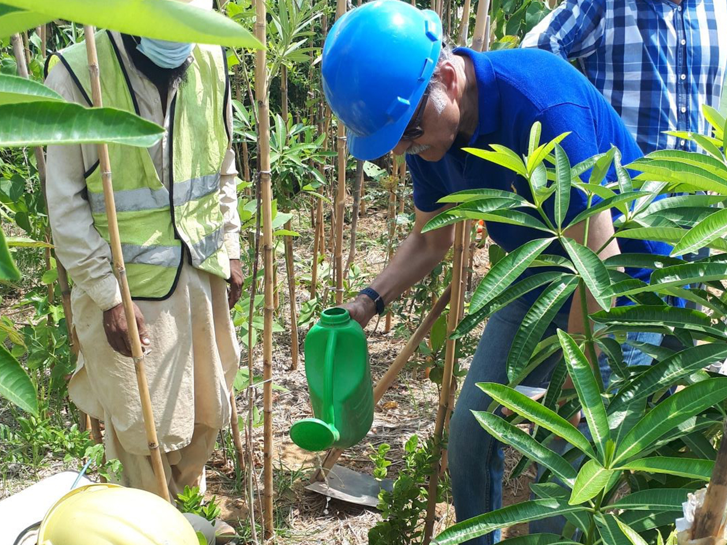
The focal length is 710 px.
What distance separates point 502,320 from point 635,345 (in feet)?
2.44

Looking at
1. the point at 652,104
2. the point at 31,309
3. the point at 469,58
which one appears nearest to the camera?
the point at 469,58

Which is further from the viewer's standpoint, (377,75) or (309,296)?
(309,296)

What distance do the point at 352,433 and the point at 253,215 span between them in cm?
111

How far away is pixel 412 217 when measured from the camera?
9.86 ft

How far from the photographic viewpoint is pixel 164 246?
1.98 metres

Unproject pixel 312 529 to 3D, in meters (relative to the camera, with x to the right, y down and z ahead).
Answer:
(-0.17, 0.84, 2.32)

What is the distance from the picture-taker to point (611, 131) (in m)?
1.58

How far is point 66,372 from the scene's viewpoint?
7.65ft

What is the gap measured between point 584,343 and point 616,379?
72 millimetres

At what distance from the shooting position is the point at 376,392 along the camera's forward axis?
226cm

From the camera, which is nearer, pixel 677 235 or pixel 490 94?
pixel 677 235

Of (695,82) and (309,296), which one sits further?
(309,296)

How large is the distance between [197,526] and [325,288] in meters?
1.82

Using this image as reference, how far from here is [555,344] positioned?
3.65 feet

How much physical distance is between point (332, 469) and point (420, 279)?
0.87 meters

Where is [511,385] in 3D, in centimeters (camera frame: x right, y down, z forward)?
(22, 17, 105)

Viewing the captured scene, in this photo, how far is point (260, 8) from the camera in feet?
4.27

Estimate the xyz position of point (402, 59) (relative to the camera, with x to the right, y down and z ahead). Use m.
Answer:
(0.08, -0.42, 1.40)

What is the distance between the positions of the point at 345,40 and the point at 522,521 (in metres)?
0.95

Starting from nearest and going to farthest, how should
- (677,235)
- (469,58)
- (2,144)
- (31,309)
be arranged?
(2,144) → (677,235) → (469,58) → (31,309)

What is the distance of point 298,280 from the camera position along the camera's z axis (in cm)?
343

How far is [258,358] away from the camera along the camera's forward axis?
127 inches
